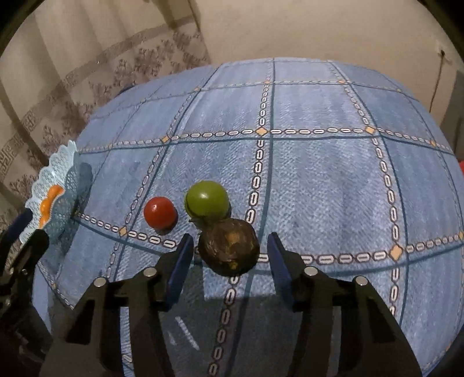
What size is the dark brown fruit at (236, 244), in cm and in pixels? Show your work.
Physical span ~ 4.0 cm
Edges: (201, 258), (257, 237)
Span in pixels = sqrt((257 - 201)**2 + (258 - 237)**2) = 60 px
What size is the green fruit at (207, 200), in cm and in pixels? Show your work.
Physical span ~ 3.3 cm
Edges: (184, 200), (228, 200)
Span in pixels = 228 - 184 = 44 px
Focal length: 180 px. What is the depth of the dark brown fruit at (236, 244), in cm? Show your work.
Distance = focal length * physical span / span in pixels = 180 * 4.0 / 60 = 12.0 cm
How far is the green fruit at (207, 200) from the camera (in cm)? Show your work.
Distance = focal length * physical span / span in pixels = 180 * 3.3 / 44 = 13.5 cm
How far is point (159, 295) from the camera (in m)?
0.063
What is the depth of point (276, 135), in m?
0.180
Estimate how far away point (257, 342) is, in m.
0.090
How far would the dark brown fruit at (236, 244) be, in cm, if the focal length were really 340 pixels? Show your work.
Distance = focal length * physical span / span in pixels = 340 * 4.0 / 60 = 22.7 cm
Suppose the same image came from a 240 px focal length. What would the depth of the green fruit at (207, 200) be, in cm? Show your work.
Distance = focal length * physical span / span in pixels = 240 * 3.3 / 44 = 18.0 cm
